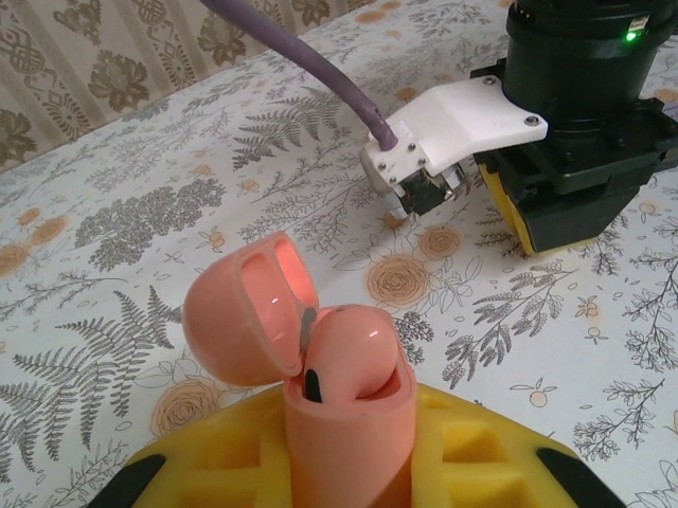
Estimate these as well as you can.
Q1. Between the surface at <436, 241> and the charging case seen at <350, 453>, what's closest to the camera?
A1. The charging case seen at <350, 453>, I think.

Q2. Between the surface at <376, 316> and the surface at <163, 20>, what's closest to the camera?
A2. The surface at <376, 316>, I think.

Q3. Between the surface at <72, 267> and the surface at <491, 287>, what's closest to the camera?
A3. The surface at <491, 287>, I think.

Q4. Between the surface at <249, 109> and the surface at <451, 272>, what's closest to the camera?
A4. The surface at <451, 272>, I think.

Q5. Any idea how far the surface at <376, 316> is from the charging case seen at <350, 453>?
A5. Just about 2.1 cm.

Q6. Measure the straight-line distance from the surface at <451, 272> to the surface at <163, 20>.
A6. approx 46.0 cm

